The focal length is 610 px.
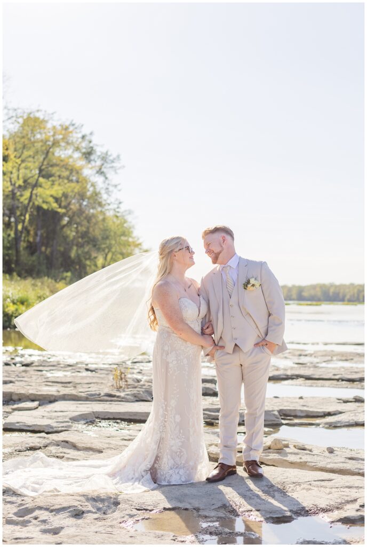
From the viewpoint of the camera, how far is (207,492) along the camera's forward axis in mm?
5129

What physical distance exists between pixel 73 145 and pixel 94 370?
3467 cm

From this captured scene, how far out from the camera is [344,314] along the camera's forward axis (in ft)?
158

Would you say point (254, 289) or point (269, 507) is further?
point (254, 289)

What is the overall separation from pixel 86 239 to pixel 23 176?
863 centimetres

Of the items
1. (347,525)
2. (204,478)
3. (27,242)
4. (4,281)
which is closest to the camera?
(347,525)

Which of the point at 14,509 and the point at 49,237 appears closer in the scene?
the point at 14,509

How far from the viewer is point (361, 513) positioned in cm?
466

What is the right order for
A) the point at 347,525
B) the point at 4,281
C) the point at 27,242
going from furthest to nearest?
1. the point at 27,242
2. the point at 4,281
3. the point at 347,525

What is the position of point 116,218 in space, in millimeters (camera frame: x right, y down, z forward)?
(-5802, -4785, 52625)

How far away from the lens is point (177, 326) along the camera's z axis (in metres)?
5.66

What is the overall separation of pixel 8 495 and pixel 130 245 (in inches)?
2028

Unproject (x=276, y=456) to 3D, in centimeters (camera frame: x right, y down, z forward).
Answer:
(100, 198, 655)

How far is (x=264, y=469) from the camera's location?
607cm

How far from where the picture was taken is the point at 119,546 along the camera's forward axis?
3889 mm

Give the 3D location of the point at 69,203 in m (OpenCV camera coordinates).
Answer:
(-8.79, -5.37, 46.88)

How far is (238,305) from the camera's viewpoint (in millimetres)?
5703

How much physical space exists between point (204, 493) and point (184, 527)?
813 mm

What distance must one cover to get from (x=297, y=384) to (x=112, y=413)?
17.6 feet

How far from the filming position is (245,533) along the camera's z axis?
13.9ft

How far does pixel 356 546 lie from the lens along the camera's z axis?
4.00 metres

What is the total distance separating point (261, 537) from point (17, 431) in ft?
14.9

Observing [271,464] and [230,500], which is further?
[271,464]
